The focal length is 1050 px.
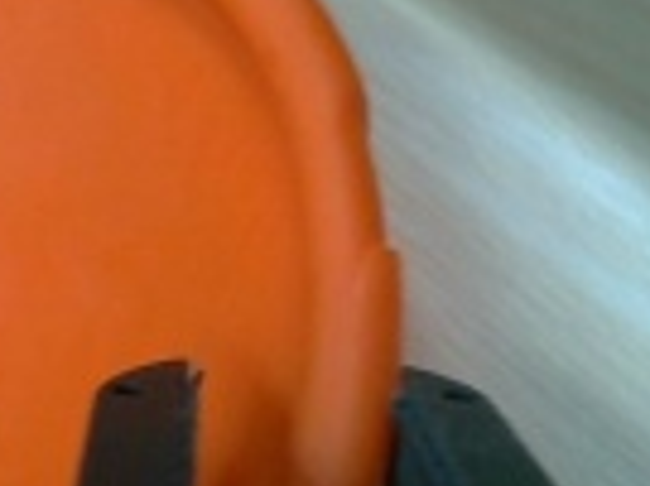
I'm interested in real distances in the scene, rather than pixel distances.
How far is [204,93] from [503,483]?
6.1 centimetres

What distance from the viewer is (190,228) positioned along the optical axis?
11.5 centimetres

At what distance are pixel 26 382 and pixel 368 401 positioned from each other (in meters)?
0.06

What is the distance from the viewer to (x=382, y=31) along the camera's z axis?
0.15m

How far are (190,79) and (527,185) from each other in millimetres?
43

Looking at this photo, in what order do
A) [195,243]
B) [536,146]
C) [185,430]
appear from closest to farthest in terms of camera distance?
[185,430] < [195,243] < [536,146]

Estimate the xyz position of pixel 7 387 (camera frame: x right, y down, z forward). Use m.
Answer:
(-0.039, 0.018, 0.125)

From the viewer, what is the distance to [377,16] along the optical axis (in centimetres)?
15.0

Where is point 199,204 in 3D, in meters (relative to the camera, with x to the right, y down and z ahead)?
(-0.014, -0.004, 0.115)

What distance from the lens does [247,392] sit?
99 mm

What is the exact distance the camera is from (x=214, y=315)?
0.11 metres

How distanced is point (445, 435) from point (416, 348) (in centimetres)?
4.7

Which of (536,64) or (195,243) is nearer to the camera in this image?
(195,243)

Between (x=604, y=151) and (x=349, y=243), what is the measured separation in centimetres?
5.4

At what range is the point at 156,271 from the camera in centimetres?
11.7

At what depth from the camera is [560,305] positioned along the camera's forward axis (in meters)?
0.13

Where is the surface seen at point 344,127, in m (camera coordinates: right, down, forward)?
(0.001, -0.010, 0.094)

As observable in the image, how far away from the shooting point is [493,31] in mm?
144

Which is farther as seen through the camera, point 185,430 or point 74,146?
point 74,146

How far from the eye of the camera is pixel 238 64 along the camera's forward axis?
0.12 meters

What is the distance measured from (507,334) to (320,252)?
0.04 metres

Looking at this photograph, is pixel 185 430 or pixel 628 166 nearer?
pixel 185 430

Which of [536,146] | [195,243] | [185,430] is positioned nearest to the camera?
[185,430]
